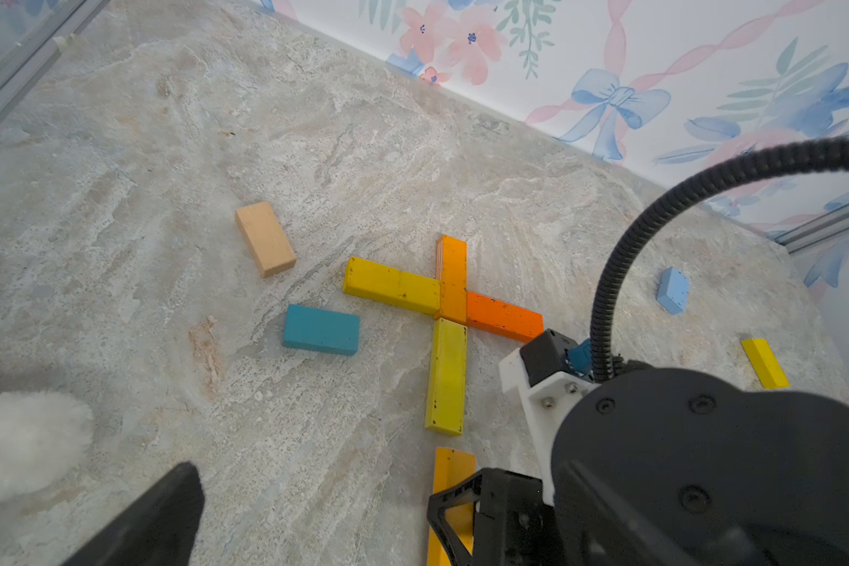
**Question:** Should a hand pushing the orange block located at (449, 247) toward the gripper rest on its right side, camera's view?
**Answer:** yes

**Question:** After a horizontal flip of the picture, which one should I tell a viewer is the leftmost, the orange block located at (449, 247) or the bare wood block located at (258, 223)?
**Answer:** the orange block

